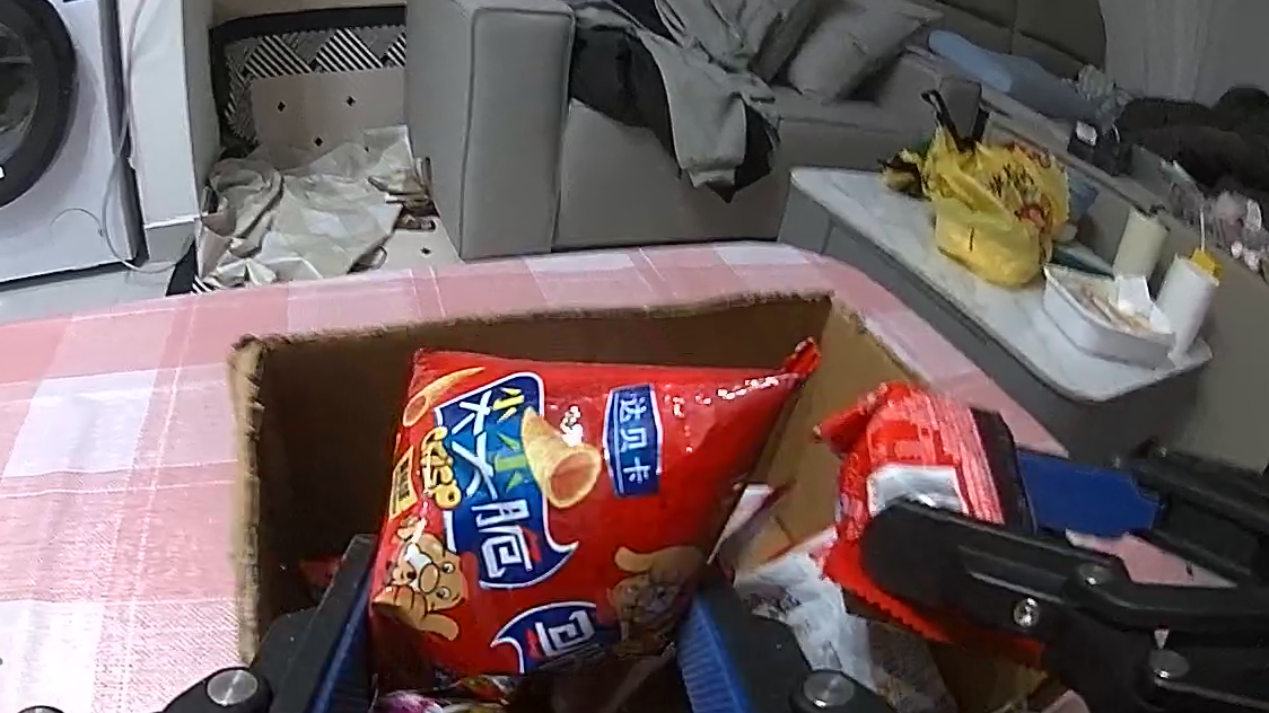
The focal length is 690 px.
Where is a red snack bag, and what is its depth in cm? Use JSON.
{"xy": [560, 504], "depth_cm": 9.6}
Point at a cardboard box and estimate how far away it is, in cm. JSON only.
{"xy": [315, 403], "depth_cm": 26.2}
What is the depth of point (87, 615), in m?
0.295
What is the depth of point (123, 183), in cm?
200.8
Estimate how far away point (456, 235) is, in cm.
217.4
